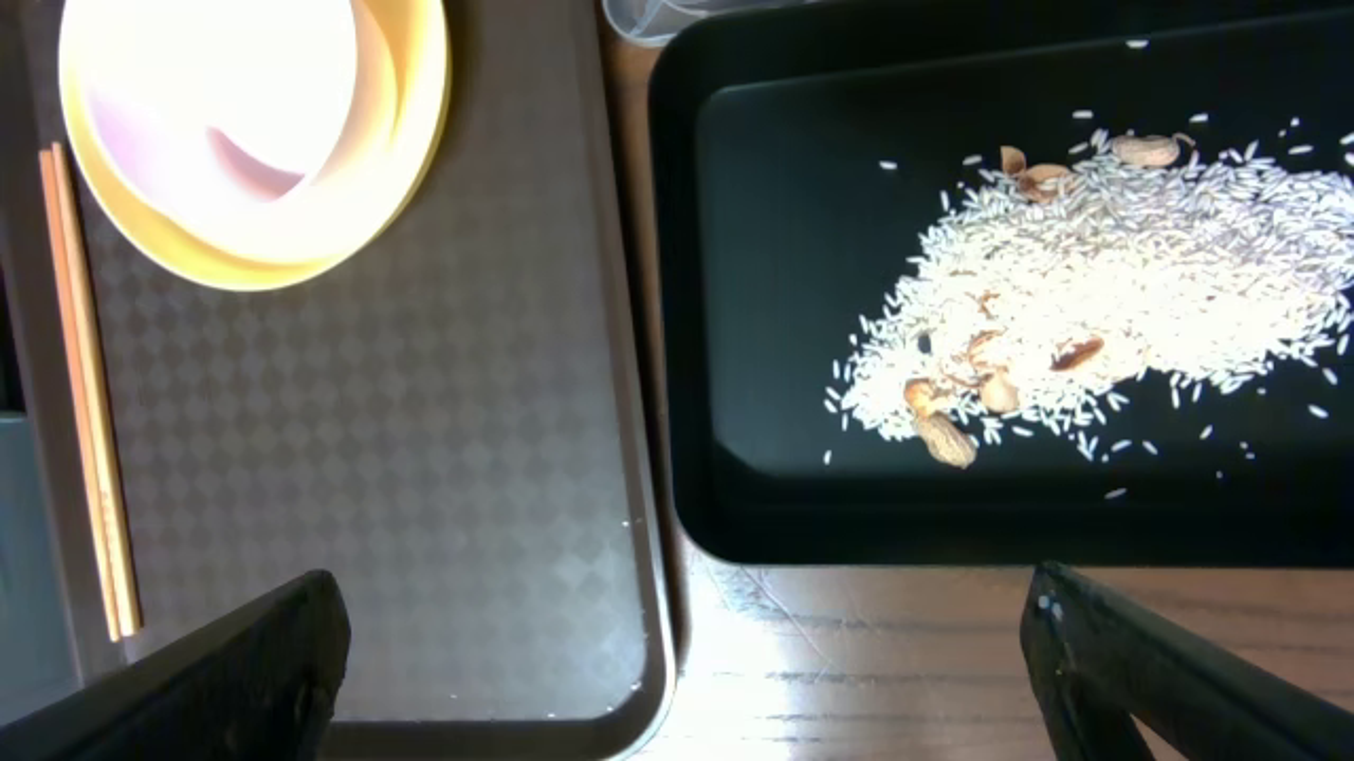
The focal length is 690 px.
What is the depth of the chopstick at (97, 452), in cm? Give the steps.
Actual size: about 24.0 cm
Edges: (51, 147), (125, 634)
Size in pixels = sqrt((125 - 51)^2 + (634 - 147)^2) = 493 px
Distance from the camera = focal length * actual size / size in pixels = 690 * 24.0 / 493 = 33.6 cm
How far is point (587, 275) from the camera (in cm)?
28.2
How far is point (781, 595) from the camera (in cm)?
27.9
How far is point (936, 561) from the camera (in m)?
0.243
